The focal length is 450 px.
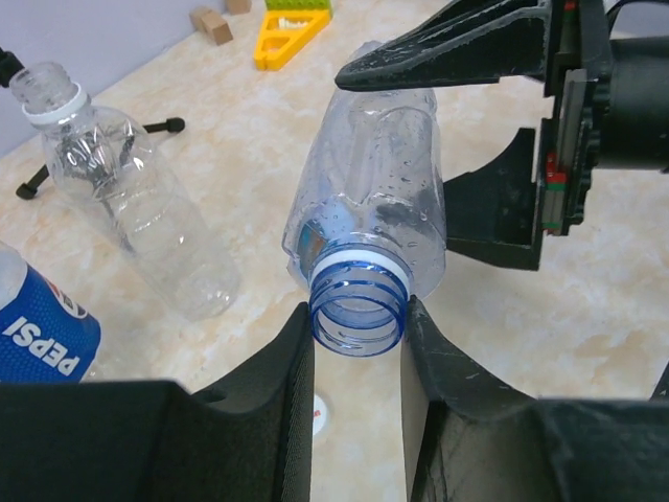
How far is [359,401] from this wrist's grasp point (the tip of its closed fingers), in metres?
0.188

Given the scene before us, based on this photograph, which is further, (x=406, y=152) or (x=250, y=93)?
(x=250, y=93)

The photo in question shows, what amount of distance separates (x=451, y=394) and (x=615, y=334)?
0.968ft

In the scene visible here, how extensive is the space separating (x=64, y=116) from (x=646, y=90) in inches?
10.74

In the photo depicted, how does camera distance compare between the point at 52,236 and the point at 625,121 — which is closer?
the point at 625,121

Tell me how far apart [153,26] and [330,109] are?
579 millimetres

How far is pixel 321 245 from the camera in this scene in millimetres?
142

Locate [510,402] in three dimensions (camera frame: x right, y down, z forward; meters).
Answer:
(0.028, 0.024, 0.069)

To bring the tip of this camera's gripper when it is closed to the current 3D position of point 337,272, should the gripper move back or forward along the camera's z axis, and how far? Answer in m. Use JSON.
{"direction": "back", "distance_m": 0.020}

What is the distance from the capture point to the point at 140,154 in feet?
0.894

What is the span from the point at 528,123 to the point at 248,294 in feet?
1.048

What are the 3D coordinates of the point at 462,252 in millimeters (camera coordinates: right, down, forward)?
(66, 1, 228)

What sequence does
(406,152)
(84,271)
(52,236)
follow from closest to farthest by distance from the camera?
(406,152) → (84,271) → (52,236)

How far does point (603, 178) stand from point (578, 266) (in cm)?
10.1

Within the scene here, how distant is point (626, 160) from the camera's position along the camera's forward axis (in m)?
0.187

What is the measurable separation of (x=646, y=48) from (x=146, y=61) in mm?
653

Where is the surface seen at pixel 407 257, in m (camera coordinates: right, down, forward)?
(0.023, 0.002, 0.142)

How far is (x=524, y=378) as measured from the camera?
302mm

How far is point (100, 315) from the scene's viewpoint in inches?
15.96

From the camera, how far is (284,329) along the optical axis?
113 millimetres

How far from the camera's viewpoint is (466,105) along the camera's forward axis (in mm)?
477

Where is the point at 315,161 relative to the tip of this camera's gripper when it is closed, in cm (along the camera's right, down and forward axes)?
(-1.6, -5.1, 1.2)

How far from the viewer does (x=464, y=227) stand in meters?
0.226

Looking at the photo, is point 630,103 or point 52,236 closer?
point 630,103

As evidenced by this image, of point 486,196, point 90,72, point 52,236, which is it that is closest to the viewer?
point 486,196

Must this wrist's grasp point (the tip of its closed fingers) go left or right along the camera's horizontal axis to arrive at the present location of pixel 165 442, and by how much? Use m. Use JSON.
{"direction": "left", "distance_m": 0.021}

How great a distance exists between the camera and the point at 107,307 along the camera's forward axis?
408 millimetres
